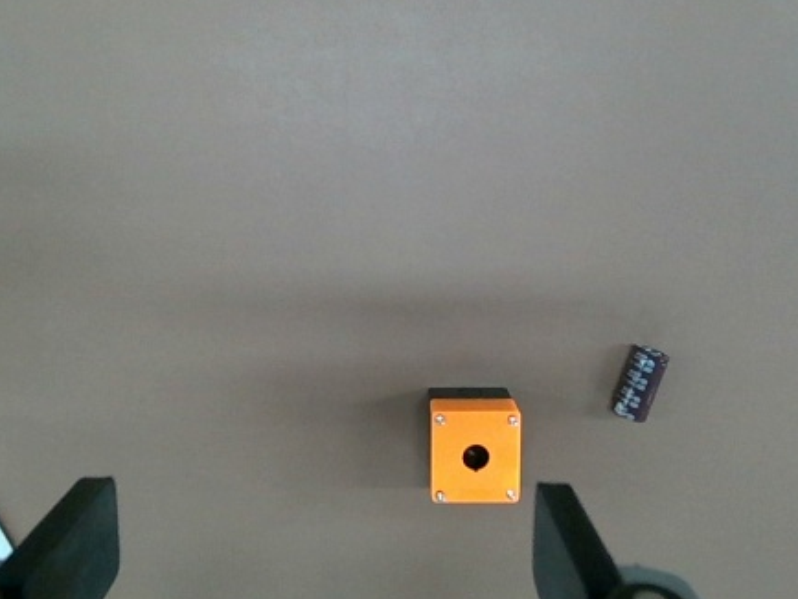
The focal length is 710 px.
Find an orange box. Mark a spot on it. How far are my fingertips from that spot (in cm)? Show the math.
Where the fingertips would meet: at (332, 500), depth ≈ 16.4 cm
Orange box: at (475, 423), depth ≈ 58.0 cm
Ahead = object depth - fingertip depth = 58.0 - 16.4 = 41.6 cm
Right of the fingertips ≈ 8.9 cm
Down from the fingertips ≈ 8.9 cm
Total distance = sqrt(ahead^2 + right^2 + down^2) = sqrt(41.6^2 + 8.9^2 + 8.9^2) = 43.5 cm
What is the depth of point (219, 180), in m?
0.619
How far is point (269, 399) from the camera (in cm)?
64.2
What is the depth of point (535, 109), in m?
0.609
